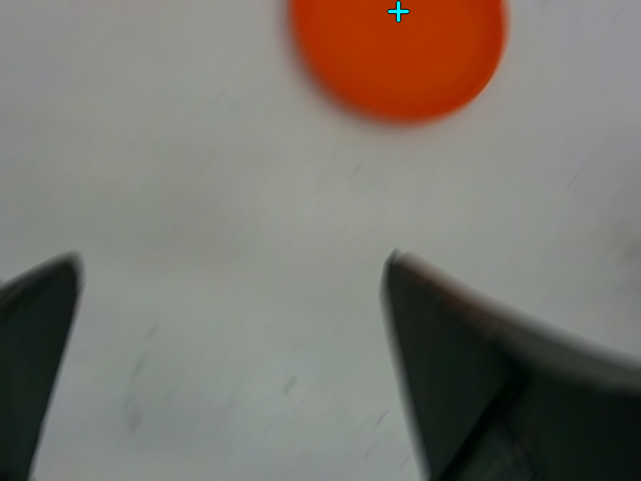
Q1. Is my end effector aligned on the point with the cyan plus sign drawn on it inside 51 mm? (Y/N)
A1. N

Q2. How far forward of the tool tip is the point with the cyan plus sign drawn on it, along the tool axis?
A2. roughly 259 mm

